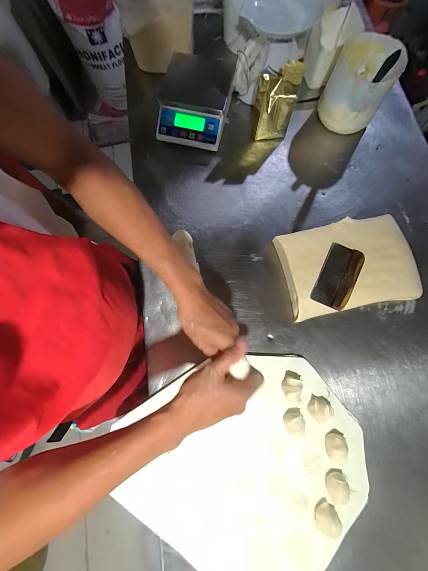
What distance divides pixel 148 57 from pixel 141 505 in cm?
122.2

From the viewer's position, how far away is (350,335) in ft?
1.775

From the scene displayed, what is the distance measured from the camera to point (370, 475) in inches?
18.55

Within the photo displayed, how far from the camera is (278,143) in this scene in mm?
665

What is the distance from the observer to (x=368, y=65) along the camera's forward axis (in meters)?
0.654

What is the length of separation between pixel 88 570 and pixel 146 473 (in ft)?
4.065

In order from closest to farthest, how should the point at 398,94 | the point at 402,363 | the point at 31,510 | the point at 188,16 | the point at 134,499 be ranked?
the point at 31,510
the point at 134,499
the point at 402,363
the point at 188,16
the point at 398,94

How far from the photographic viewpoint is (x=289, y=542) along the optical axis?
1.483 feet

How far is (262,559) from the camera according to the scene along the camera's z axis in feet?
1.465

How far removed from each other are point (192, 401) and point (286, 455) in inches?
13.47

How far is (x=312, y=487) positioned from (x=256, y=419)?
159 millimetres

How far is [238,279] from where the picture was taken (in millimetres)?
576

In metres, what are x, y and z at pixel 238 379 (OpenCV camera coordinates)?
(0.036, 0.138, 0.331)

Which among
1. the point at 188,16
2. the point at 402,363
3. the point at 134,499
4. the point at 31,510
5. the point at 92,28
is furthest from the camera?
the point at 92,28

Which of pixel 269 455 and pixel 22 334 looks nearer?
pixel 22 334

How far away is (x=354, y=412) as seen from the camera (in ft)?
1.610

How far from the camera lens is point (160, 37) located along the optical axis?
25.41 inches

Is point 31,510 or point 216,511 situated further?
point 216,511

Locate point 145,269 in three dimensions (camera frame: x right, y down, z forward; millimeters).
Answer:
(-171, -40, 565)

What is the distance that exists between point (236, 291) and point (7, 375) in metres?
0.438

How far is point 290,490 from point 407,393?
1.077 ft

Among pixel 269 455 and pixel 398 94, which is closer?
pixel 269 455

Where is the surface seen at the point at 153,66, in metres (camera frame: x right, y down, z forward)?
(-0.201, -0.725, 0.752)
